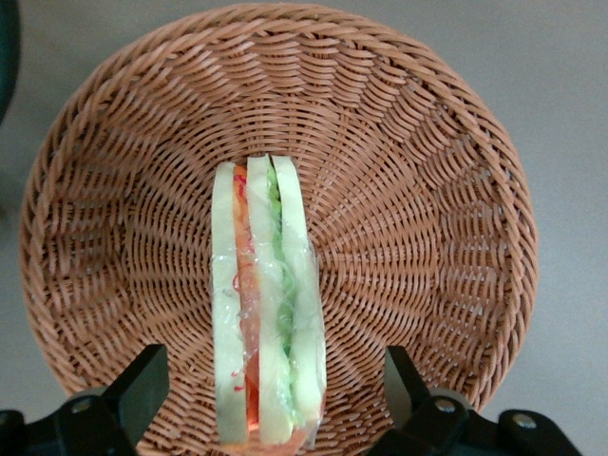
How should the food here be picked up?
Gently, without squashing it
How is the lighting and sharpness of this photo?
The lighting is fairly even and soft, and the picture is reasonably clear with slight softness.
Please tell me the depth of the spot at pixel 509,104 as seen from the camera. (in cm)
Its depth is about 24.3 cm.
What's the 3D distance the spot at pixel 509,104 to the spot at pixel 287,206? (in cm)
Roughly 16.8 cm in a straight line.
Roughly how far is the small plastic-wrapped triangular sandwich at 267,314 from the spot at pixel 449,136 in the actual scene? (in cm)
13.9 cm
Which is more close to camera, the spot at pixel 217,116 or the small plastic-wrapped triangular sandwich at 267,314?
The small plastic-wrapped triangular sandwich at 267,314 is closest.
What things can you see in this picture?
A wicker basket, a wrapped sandwich, black gripper fingers
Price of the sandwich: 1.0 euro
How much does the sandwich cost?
1.0 euro
